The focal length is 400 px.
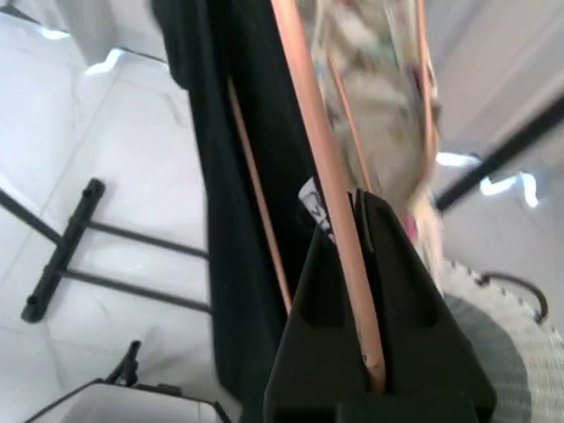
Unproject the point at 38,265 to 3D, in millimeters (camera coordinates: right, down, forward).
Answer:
(-652, 145, 1118)

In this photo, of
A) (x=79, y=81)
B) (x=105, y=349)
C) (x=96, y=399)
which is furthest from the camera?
(x=79, y=81)

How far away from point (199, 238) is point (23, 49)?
2.780 feet

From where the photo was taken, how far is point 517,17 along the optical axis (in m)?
0.818

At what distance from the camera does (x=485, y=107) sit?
3.618ft

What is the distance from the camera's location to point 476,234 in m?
1.304

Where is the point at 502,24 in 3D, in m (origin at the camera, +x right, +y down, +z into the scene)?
(0.499, -0.424, 0.846)

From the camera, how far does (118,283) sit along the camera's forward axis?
44.42 inches

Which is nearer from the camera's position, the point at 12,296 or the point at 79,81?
the point at 12,296

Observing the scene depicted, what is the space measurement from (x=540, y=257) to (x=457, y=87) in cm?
70.5

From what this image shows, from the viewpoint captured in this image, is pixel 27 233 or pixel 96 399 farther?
pixel 27 233

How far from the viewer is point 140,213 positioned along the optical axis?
1.205 metres

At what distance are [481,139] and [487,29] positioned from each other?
0.456 meters

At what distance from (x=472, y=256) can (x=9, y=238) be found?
139.3cm

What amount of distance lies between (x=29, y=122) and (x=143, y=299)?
2.137 ft

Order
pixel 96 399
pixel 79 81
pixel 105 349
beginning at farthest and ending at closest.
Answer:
pixel 79 81, pixel 105 349, pixel 96 399

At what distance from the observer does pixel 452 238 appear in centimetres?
128.8

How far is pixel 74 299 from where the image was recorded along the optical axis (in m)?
1.101

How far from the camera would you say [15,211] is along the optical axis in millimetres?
884

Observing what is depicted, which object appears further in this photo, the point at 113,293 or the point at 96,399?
the point at 113,293

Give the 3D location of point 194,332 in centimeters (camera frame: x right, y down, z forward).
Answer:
(-23.8, 33.2, 110.7)

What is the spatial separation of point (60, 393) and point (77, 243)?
1.267 ft

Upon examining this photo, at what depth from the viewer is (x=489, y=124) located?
1165 mm
